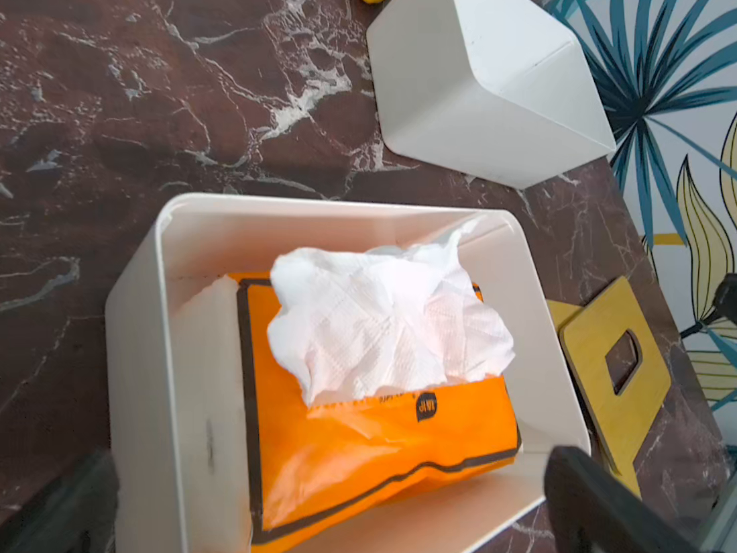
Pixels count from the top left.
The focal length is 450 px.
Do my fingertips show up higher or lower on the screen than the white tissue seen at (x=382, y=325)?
lower
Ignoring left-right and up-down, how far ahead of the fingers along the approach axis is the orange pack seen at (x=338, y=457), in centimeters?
4.2
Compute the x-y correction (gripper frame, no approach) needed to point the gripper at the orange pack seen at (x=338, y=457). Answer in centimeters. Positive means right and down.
(0.3, 5.6)
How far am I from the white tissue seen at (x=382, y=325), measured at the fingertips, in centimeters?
8.6
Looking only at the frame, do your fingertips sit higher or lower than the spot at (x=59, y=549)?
higher
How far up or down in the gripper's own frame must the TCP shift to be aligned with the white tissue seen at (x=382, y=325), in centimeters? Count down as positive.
3.0
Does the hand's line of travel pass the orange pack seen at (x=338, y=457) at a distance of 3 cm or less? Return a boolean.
false
